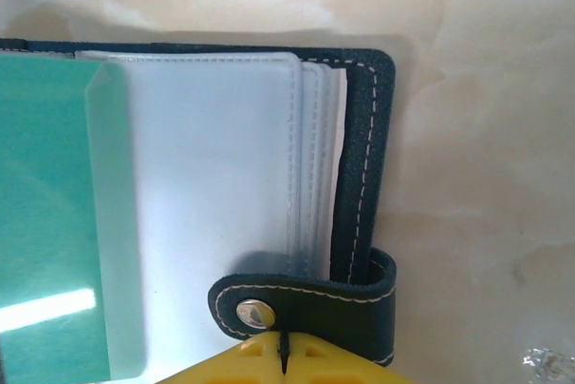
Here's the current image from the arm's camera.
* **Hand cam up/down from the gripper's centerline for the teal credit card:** Up
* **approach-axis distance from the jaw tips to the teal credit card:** 1.3 cm
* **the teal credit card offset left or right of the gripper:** Left 5.6 cm
